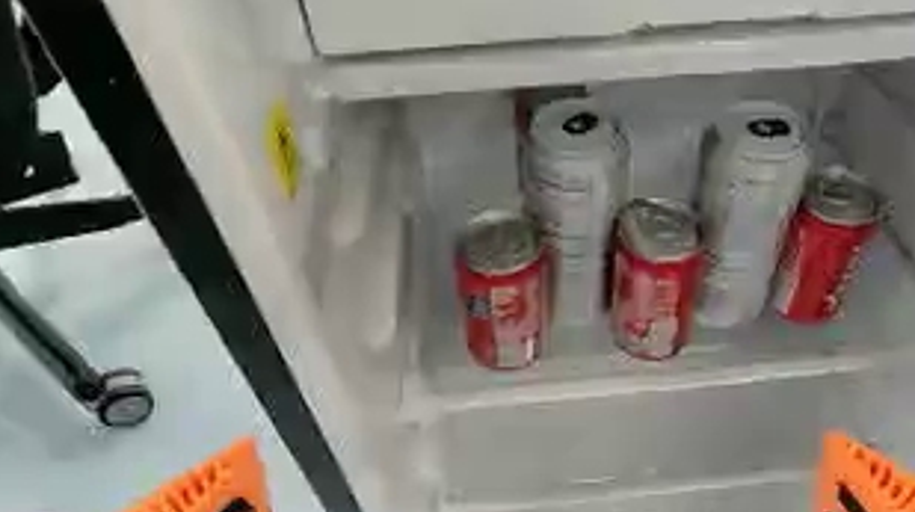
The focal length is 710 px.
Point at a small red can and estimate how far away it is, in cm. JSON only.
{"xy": [655, 235], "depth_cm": 43.1}
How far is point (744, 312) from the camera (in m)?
0.479
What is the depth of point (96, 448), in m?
0.874
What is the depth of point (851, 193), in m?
0.453
